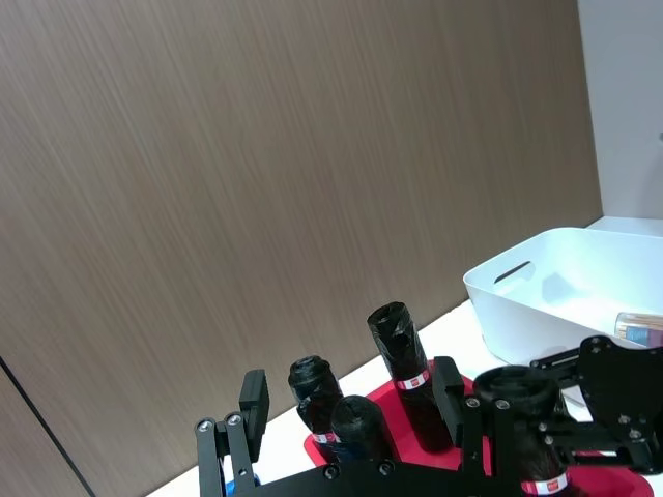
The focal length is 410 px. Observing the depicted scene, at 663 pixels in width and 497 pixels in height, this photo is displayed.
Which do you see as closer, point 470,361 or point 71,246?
point 71,246

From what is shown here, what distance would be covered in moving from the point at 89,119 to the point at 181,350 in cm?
28.6

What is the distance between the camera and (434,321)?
67.9 centimetres

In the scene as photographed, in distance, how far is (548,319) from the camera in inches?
16.51

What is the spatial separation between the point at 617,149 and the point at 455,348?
1.661 ft

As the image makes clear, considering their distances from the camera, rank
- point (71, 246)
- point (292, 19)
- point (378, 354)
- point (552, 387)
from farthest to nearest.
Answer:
point (378, 354)
point (292, 19)
point (71, 246)
point (552, 387)

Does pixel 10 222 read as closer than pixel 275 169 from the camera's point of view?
Yes

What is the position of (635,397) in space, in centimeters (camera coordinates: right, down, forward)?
(16.9, 8.6, 22.7)

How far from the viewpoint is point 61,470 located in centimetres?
46.3

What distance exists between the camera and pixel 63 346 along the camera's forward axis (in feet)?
1.476

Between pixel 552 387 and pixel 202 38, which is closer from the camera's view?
pixel 552 387

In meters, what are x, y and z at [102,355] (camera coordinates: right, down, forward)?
(-0.267, 0.130, 0.468)

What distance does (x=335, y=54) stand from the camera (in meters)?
0.548

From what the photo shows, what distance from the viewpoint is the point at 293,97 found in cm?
53.1

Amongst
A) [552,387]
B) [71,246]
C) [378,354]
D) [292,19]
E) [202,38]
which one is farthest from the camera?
[378,354]

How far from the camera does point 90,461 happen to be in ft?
1.557

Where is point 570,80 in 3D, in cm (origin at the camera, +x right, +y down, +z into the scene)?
(43.4, -30.0, 74.2)

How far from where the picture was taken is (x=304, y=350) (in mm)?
584

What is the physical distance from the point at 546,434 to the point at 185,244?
1.354ft

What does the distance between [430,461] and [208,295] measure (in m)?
0.318

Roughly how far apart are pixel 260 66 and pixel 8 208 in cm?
31.8

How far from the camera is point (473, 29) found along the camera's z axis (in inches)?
25.15

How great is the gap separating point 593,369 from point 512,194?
20.60 inches
